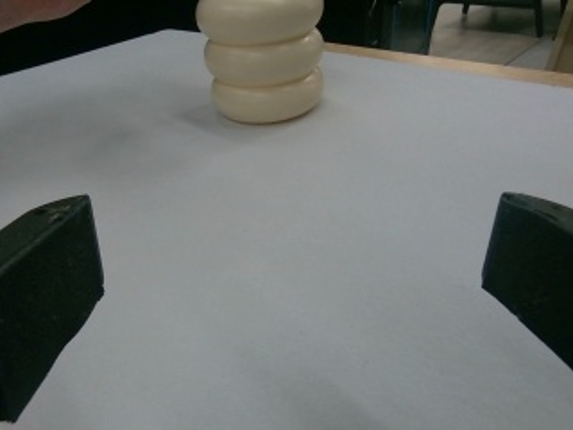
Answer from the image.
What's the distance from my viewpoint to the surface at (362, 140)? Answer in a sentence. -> Along the camera's viewing axis, the surface at (362, 140) is 11.8 inches out.
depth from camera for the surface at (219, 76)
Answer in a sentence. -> The surface at (219, 76) sits 12.7 inches from the camera.
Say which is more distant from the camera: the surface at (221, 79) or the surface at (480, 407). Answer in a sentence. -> Of the two, the surface at (221, 79) and the surface at (480, 407), the farther is the surface at (221, 79).
